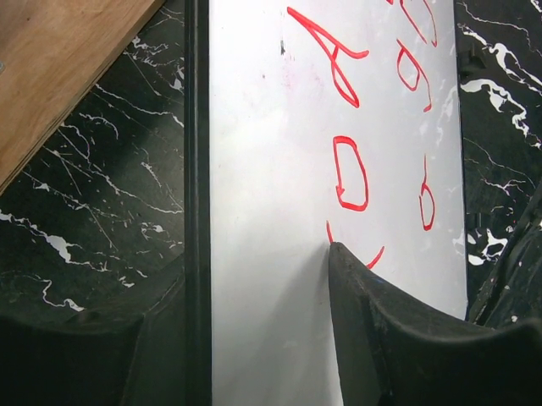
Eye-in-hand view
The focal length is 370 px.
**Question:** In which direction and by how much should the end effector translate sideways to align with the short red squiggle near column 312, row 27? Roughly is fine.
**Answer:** Right: 17 mm

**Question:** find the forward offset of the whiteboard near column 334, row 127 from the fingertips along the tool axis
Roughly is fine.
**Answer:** 41 mm

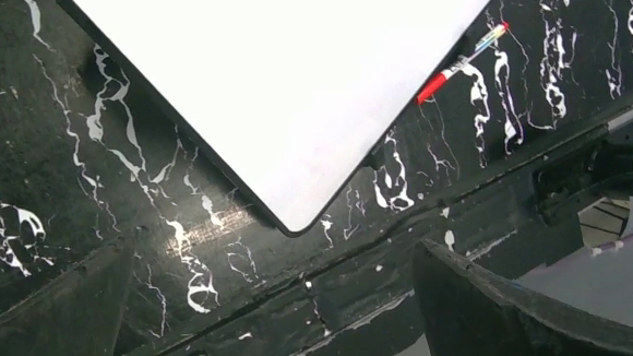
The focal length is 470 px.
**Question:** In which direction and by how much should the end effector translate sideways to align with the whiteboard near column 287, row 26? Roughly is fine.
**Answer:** Right: 9 mm

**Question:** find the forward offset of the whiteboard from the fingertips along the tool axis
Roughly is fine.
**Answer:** 186 mm

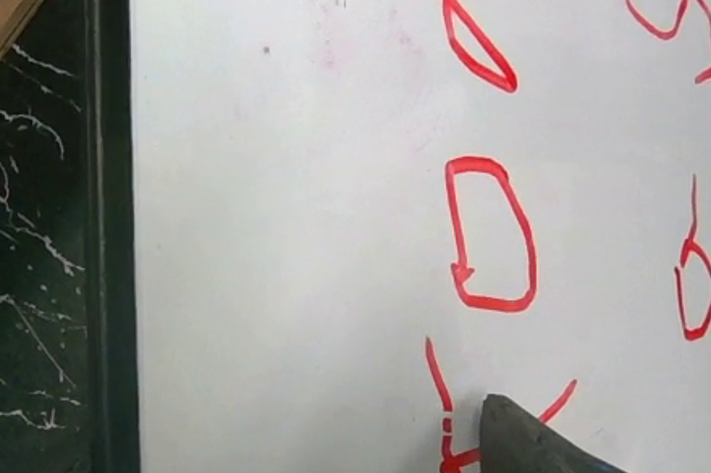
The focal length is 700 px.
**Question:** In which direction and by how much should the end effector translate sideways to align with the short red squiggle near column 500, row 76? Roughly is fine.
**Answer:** Right: 39 mm

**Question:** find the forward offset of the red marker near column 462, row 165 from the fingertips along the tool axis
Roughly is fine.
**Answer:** 38 mm

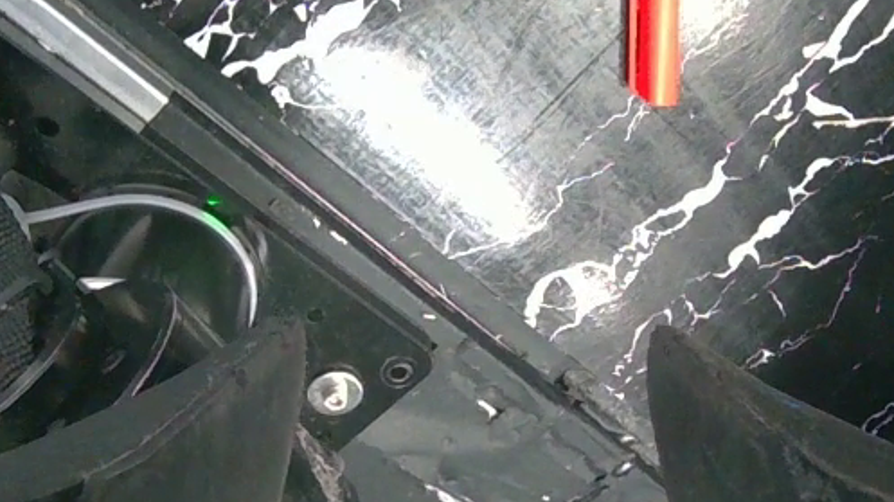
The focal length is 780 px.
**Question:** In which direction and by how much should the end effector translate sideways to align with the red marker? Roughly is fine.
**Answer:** Right: 54 mm

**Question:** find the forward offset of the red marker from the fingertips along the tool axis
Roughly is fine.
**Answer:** 112 mm

